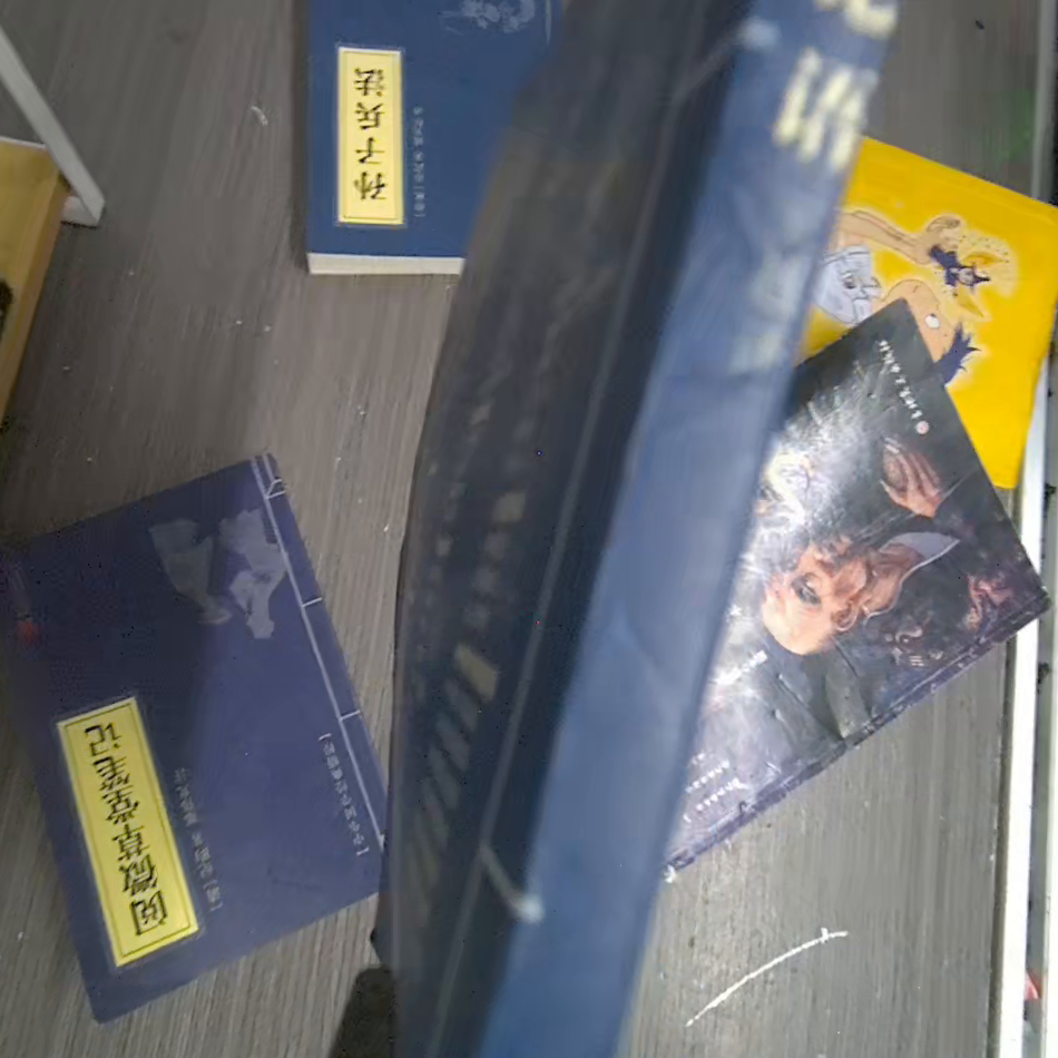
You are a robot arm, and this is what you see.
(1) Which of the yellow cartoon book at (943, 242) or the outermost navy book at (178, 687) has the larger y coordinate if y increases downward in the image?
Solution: the outermost navy book
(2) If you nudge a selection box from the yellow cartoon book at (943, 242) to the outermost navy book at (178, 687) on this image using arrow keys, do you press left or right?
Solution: left
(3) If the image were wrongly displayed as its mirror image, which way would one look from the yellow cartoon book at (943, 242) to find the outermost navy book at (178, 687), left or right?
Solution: right
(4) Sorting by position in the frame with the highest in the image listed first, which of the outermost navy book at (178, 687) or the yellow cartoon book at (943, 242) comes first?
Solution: the yellow cartoon book
